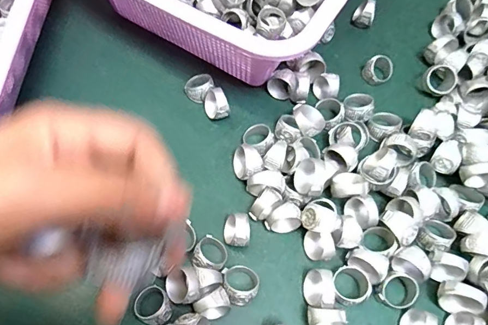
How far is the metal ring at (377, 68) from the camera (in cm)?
35.3
